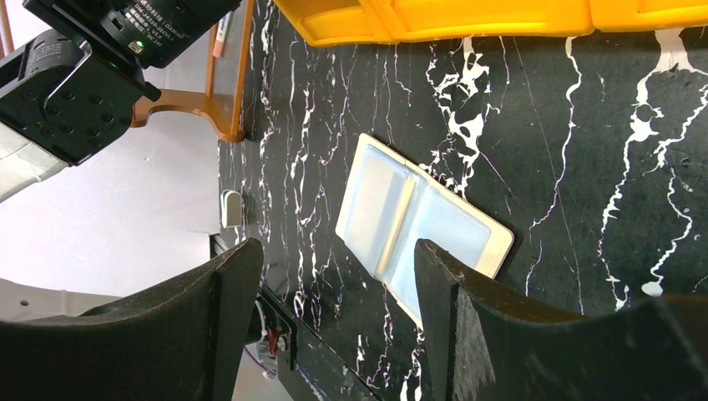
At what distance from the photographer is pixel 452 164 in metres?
0.241

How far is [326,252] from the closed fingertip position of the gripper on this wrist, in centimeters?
24.5

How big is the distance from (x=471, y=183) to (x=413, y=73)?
0.094m

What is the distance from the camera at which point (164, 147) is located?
2.314ft

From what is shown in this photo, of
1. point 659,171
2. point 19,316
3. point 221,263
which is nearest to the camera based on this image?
point 221,263

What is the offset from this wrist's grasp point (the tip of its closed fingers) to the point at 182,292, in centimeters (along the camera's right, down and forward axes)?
(-3.4, 0.4, -6.3)

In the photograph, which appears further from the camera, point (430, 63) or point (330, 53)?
point (330, 53)

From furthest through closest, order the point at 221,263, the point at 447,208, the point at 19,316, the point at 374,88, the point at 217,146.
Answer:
the point at 217,146
the point at 19,316
the point at 374,88
the point at 447,208
the point at 221,263

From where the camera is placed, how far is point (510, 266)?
8.28 inches

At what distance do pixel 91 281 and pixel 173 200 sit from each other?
21.1 centimetres

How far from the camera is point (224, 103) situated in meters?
0.600

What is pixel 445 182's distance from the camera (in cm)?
24.8

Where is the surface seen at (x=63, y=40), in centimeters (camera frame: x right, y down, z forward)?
(-18.2, -10.2, 22.3)

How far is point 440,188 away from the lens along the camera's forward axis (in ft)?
0.802

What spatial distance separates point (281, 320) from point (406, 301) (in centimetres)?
27.3

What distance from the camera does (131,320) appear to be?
0.064 metres

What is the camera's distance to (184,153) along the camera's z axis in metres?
0.726

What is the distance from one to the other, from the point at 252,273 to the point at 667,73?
0.185 m

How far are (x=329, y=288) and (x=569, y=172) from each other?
0.890 ft

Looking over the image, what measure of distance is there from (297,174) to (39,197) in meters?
0.511

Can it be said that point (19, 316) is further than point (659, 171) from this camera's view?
Yes

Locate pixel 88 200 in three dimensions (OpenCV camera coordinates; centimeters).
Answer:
(-49.0, -0.6, 65.8)

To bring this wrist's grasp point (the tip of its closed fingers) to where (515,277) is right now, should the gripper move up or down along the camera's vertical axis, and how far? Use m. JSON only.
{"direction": "down", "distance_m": 0.025}

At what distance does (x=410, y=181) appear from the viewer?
0.263m

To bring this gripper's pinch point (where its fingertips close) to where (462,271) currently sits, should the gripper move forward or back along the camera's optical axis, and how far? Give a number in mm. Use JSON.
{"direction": "back", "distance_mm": 46}

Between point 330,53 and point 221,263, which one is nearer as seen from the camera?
point 221,263

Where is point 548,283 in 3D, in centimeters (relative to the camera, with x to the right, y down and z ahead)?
(10.4, 4.3, 19.3)
